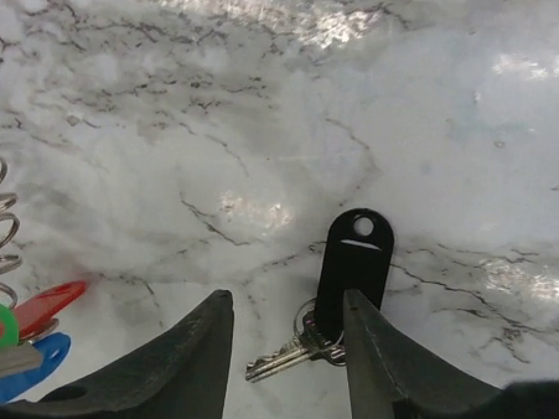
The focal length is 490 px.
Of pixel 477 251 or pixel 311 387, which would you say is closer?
pixel 477 251

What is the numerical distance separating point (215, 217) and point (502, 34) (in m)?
0.108

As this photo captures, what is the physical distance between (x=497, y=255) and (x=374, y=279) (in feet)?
0.130

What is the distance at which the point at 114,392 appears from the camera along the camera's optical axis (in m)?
0.074

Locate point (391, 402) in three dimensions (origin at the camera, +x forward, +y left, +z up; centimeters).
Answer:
(6.6, -1.6, -2.7)

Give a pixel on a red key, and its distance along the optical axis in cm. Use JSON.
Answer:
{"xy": [47, 306], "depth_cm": 17.8}

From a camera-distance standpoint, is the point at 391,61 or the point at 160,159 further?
the point at 160,159

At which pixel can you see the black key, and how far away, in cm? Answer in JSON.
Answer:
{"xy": [353, 263], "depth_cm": 16.2}

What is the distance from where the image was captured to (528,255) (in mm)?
147

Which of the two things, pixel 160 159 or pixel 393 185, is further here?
pixel 160 159

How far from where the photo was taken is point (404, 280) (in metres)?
0.160

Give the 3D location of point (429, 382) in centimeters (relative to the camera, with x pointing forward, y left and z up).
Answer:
(7.5, -2.4, -2.8)

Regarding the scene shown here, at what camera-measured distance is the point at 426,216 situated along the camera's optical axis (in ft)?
0.503

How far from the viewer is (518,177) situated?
0.143m

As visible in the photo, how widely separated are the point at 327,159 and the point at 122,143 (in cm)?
7.6

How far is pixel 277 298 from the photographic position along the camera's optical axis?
17.6 centimetres

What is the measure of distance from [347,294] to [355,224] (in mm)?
27

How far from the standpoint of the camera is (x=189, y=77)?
0.546 ft

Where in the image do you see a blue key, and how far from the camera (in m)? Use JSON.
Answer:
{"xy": [25, 376], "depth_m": 0.158}

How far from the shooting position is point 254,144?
165 mm
